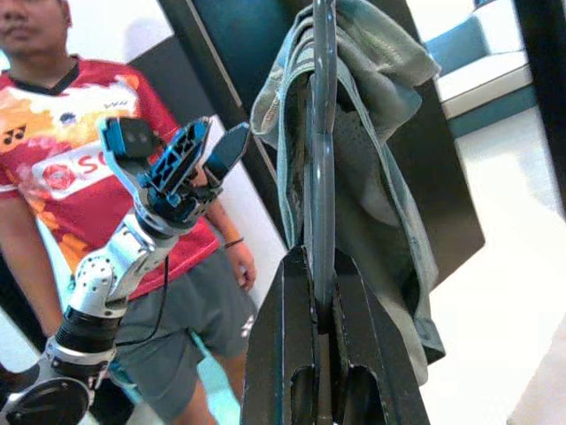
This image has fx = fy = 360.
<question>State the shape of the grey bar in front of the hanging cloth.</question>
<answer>It is long, thin and rod-like.</answer>
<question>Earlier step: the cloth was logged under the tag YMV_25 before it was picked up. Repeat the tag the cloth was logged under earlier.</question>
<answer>The cloth was logged under the tag YMV_25.</answer>
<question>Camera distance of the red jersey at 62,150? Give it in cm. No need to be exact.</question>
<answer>It's 83 cm away.</answer>
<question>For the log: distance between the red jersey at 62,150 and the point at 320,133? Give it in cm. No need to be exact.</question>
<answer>Roughly 91 cm.</answer>
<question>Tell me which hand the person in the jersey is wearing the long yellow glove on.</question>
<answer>Neither; no yellow glove is visible.</answer>
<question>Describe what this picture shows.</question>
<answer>A grey-green cloth hangs over a grey bar in front of the camera's black gripper, while a person in a colourful sports shirt and shorts stands behind a white and black robot arm.</answer>
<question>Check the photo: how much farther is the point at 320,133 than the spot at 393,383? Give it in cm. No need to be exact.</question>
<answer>2 cm behind.</answer>
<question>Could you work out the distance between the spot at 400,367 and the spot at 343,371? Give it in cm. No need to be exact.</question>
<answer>Approximately 1 cm.</answer>
